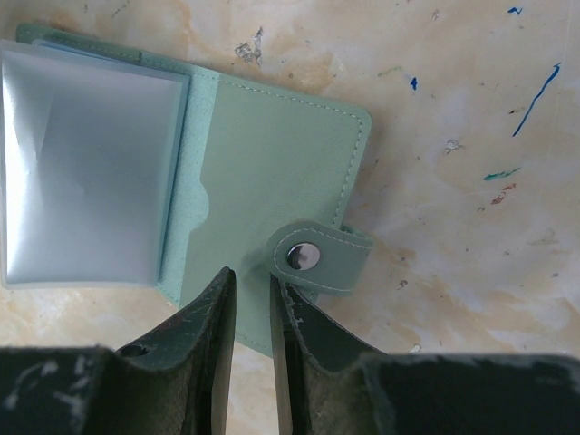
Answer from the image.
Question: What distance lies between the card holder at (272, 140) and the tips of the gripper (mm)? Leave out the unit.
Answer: 51

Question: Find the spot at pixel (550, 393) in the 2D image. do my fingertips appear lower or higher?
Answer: higher

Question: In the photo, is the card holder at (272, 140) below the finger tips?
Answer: no

